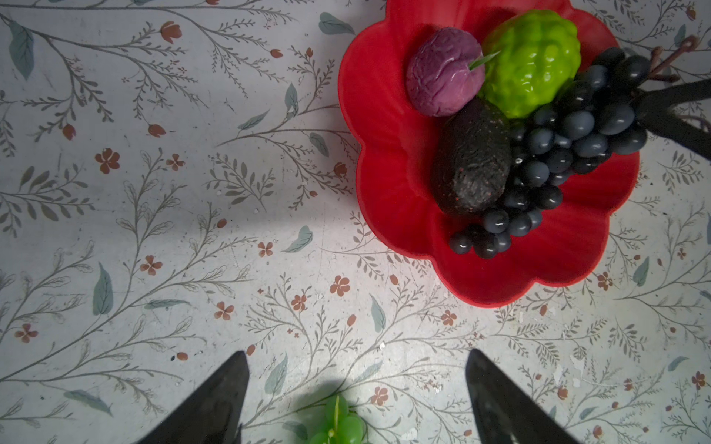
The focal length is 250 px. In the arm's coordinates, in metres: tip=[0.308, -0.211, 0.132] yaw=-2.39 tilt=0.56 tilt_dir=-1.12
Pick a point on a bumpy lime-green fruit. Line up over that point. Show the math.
Bumpy lime-green fruit: at (537, 62)
Where the gripper would land: (327, 296)
Offset right in the picture ≈ 0.139 m
Offset up in the picture ≈ 0.159 m
Picture right, in the arm's axes = (cos(yaw), sin(yaw)) = (cos(-2.39), sin(-2.39)) = (-0.731, -0.683)
Picture up, in the arm's axes = (-sin(yaw), cos(yaw)) = (0.683, -0.731)
Move = offset right · picture right + offset up · picture up = 0.139 · (-0.731, -0.683) + 0.159 · (0.683, -0.731) = (0.007, -0.211) m
Target = tip + move = (0.308, -0.211) + (0.007, -0.211) = (0.315, -0.422) m
Length of the move = √(0.007² + (-0.211)²) = 0.211 m
Lined up already (within 0.02 m)? 0.211 ≥ 0.02, so no
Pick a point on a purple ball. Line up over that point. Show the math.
Purple ball: at (443, 85)
Where the gripper would land: (327, 296)
Offset right in the picture ≈ 0.079 m
Offset up in the picture ≈ 0.149 m
Picture right, in the arm's axes = (cos(yaw), sin(yaw)) = (cos(-2.39), sin(-2.39)) = (-0.731, -0.683)
Picture up, in the arm's axes = (-sin(yaw), cos(yaw)) = (0.683, -0.731)
Move = offset right · picture right + offset up · picture up = 0.079 · (-0.731, -0.683) + 0.149 · (0.683, -0.731) = (0.044, -0.163) m
Target = tip + move = (0.308, -0.211) + (0.044, -0.163) = (0.352, -0.374) m
Length of the move = √(0.044² + (-0.163)²) = 0.169 m
Lined up already (within 0.02 m)? 0.169 ≥ 0.02, so no
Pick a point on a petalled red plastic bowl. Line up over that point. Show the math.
Petalled red plastic bowl: at (556, 255)
Where the gripper would land: (327, 296)
Offset right in the picture ≈ 0.189 m
Offset up in the picture ≈ 0.031 m
Picture right, in the arm's axes = (cos(yaw), sin(yaw)) = (cos(-2.39), sin(-2.39)) = (-0.731, -0.683)
Picture up, in the arm's axes = (-sin(yaw), cos(yaw)) = (0.683, -0.731)
Move = offset right · picture right + offset up · picture up = 0.189 · (-0.731, -0.683) + 0.031 · (0.683, -0.731) = (-0.117, -0.152) m
Target = tip + move = (0.308, -0.211) + (-0.117, -0.152) = (0.191, -0.363) m
Length of the move = √((-0.117)² + (-0.152)²) = 0.192 m
Lined up already (within 0.02 m)? 0.192 ≥ 0.02, so no
